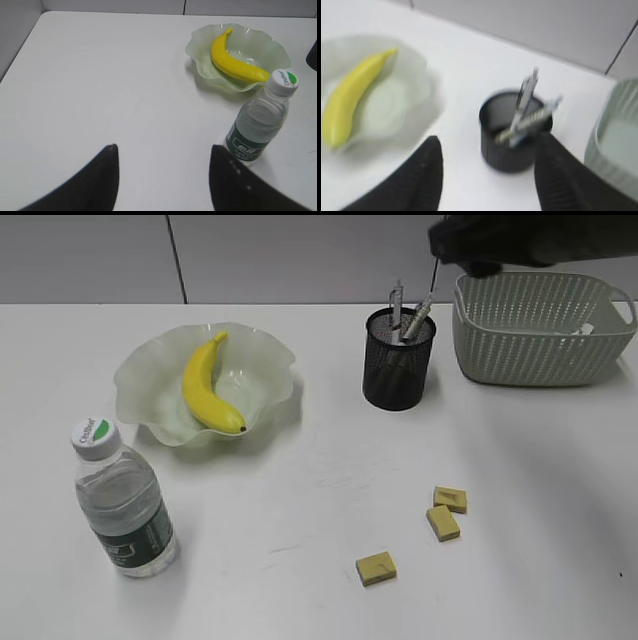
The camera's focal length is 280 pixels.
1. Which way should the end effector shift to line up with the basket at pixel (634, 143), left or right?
Right.
